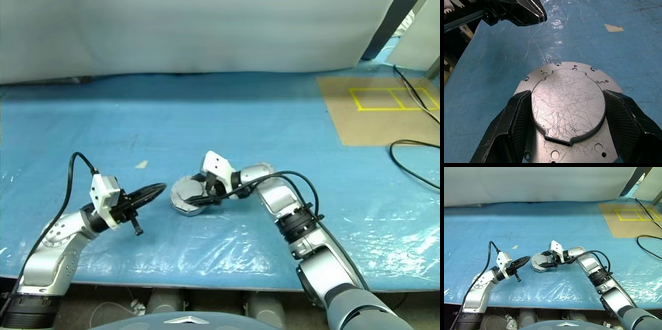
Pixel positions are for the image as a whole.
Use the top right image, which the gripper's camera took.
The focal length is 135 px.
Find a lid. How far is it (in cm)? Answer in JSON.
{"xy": [567, 103], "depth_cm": 9.3}
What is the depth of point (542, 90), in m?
0.10
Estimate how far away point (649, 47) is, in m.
0.18
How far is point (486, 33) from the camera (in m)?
0.26
